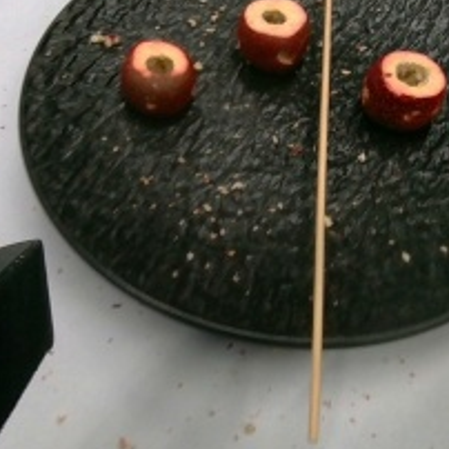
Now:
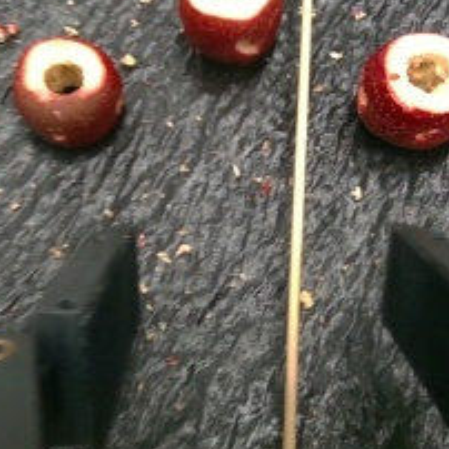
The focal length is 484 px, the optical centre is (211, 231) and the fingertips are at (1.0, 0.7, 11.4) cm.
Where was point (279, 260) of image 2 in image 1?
[306, 197]
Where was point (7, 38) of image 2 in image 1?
[113, 46]
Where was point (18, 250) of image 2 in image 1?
[118, 177]
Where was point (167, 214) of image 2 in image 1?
[225, 164]
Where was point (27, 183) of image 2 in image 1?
[125, 137]
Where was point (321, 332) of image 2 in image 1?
[337, 243]
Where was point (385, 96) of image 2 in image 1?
[382, 87]
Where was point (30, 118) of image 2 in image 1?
[133, 90]
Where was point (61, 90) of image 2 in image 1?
[157, 71]
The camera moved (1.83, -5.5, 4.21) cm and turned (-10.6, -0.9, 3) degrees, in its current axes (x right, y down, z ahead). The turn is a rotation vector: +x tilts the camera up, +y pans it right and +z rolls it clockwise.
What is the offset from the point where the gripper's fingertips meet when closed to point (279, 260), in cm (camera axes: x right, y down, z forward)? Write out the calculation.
Same point in image 1: (306, 197)
Lens distortion: small
Without the rotation = (306, 197) rotated by (10.6, 0.9, -3) degrees = (313, 99)
Shift in y = 99 - 260 = -161 px
Pixels from centre = 99 - 231 = -132 px
Depth = (focal length · move down - pixels from centre · move ahead) / shift = (484 · (-5.5) - (-132) · 4.21) / (-161) = (-2662 - (-555.72)) / (-161) = -2106.28 / (-161) = 13.1 cm
Right of the camera = (x - centre x) · depth / focal length = (279 - 211) · 13.1 / 484 = 1.8 cm
Down from the camera = (y - centre y) · depth / focal length = (260 - 231) · 13.1 / 484 = 0.8 cm
From the fingertips = (right, down, depth) - fingertips = (1.8, 0.8, 13.1) - (1.0, 0.7, 11.4) = (0.8, 0.1, 1.7) cm
Would closing now pinch that exact spot? no
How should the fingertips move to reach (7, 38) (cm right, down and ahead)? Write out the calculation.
Same point in image 1: (113, 46)
Lens distortion: small
Without the rotation = (113, 46) rotated by (10.6, 0.9, -3) degrees = (99, -59)
Shift in y = -59 - 38 = -97 px
Pixels from centre = -59 - 231 = -290 px
Depth = (focal length · move down - pixels from centre · move ahead) / shift = (484 · (-5.5) - (-290) · 4.21) / (-97) = (-2662 - (-1220.9)) / (-97) = -1441.1 / (-97) = 14.9 cm
Right of the camera = (x - centre x) · depth / focal length = (7 - 211) · 14.9 / 484 = -6.3 cm
Down from the camera = (y - centre y) · depth / focal length = (38 - 231) · 14.9 / 484 = -5.9 cm
From the fingertips = (right, down, depth) - fingertips = (-6.3, -5.9, 14.9) - (1.0, 0.7, 11.4) = (-7.3, -6.6, 3.5) cm
Would closing now pinch that exact spot? no
